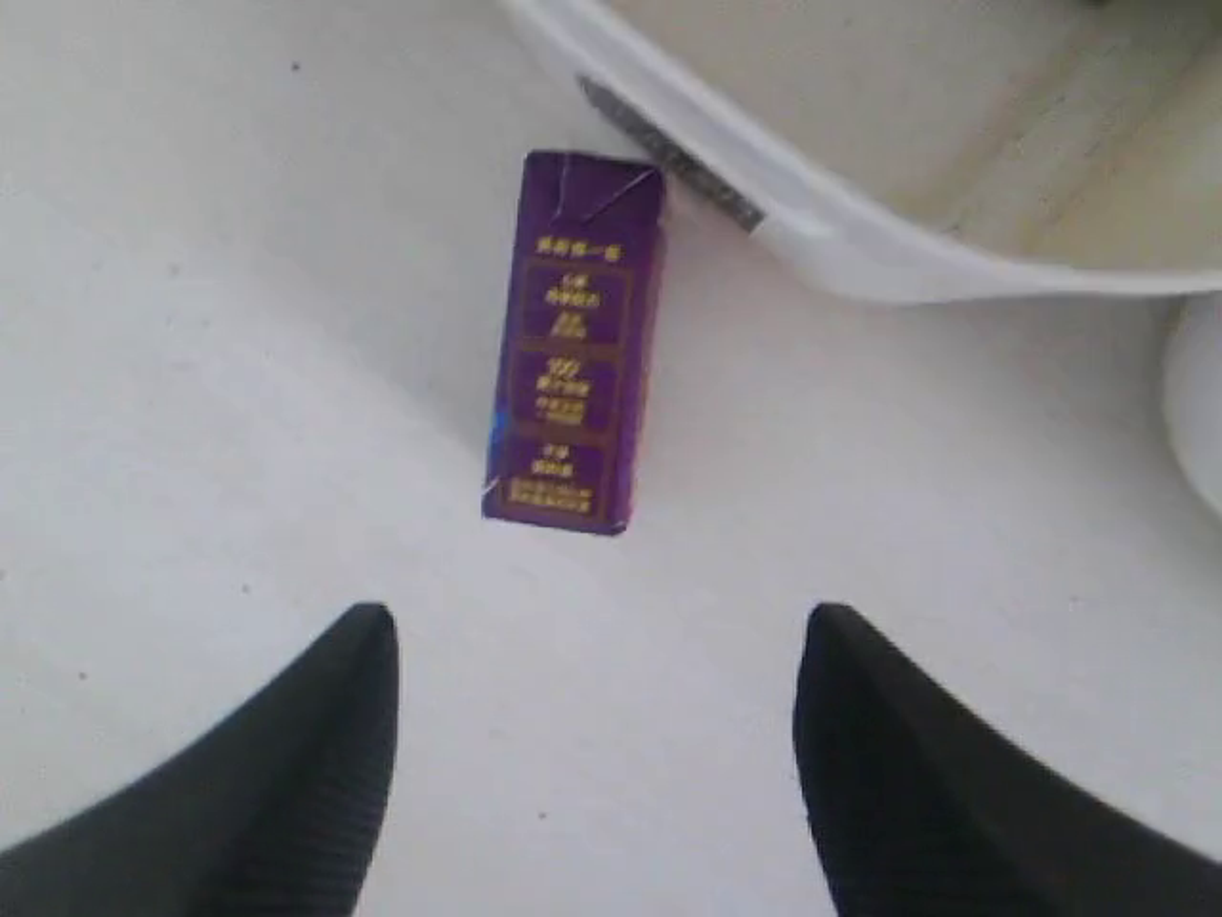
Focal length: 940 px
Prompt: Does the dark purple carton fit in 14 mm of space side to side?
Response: no

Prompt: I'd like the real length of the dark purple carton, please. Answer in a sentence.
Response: That's around 82 mm.

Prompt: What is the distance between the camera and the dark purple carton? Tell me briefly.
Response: Looks like 208 mm.

